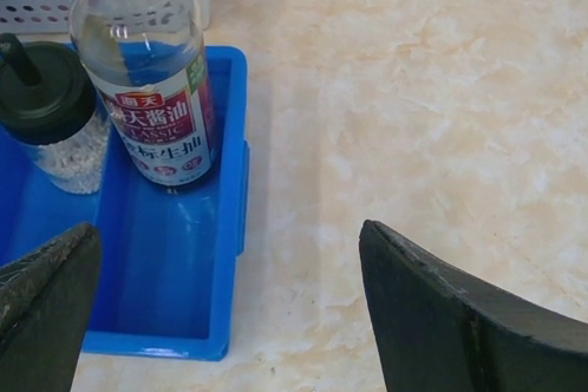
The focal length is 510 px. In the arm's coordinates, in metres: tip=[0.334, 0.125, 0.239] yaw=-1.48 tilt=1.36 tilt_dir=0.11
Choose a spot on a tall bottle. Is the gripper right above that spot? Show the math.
Tall bottle: at (134, 15)
Spot straight below the gripper: (251, 348)
Offset right in the image ~ -0.047 m
Offset up in the image ~ 0.113 m
Image right, in the arm's axes = (cos(yaw), sin(yaw)) = (cos(-1.48), sin(-1.48)) = (0.091, -0.996)
Image up, in the arm's axes = (-sin(yaw), cos(yaw)) = (0.996, 0.091)
Move = offset right * image right + offset up * image up = -0.047 * (0.091, -0.996) + 0.113 * (0.996, 0.091) = (0.108, 0.057) m
Target = tip + move = (0.334, 0.125) + (0.108, 0.057) = (0.442, 0.182) m
Length of the move = sqrt(0.108**2 + 0.057**2) = 0.122 m
Lined up (within 0.02 m)? 0.122 >= 0.02, so no
